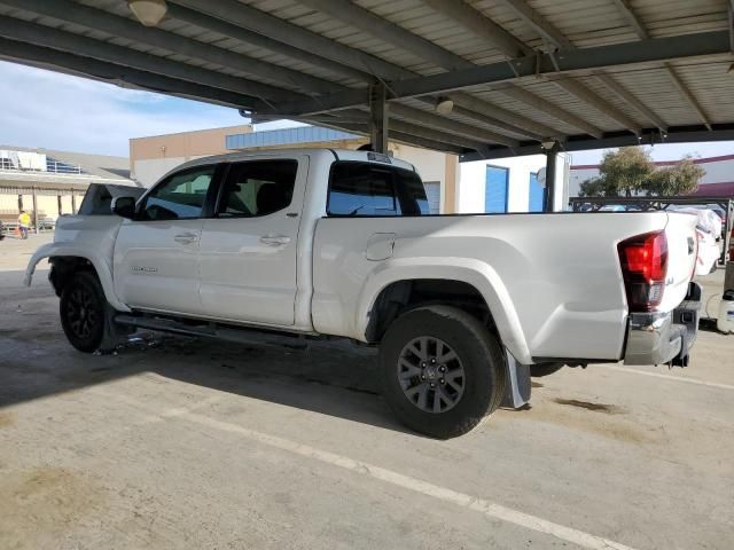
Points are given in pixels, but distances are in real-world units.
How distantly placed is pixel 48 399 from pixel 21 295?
761cm

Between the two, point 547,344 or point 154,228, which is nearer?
point 547,344

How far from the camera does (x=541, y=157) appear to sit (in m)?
33.7

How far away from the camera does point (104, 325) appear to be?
6211 millimetres

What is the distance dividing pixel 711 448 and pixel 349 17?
570 centimetres

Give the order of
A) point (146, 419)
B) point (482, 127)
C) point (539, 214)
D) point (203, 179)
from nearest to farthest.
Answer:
point (539, 214)
point (146, 419)
point (203, 179)
point (482, 127)

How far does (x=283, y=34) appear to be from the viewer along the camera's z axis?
749 centimetres

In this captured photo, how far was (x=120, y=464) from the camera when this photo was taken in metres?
3.64

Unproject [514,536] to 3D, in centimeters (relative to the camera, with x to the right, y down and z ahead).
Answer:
(73, 129, 290)

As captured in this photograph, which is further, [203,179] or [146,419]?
[203,179]

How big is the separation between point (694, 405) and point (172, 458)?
4.17 m

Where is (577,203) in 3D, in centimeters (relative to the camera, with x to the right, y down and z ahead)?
(651, -222, 1816)

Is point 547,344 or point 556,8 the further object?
point 556,8

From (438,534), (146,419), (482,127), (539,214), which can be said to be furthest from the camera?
(482,127)

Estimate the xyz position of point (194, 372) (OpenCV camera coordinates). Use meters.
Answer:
(-1.70, 0.96, 5.77)

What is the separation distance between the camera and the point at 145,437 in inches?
161

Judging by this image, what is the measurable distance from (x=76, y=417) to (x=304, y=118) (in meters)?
8.68

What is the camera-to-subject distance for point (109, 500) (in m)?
3.20

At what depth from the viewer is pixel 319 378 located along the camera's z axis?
5.60 m

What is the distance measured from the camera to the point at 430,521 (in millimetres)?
3025

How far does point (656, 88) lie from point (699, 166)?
110ft

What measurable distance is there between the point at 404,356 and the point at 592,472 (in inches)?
55.3

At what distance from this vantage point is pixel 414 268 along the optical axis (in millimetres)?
3963
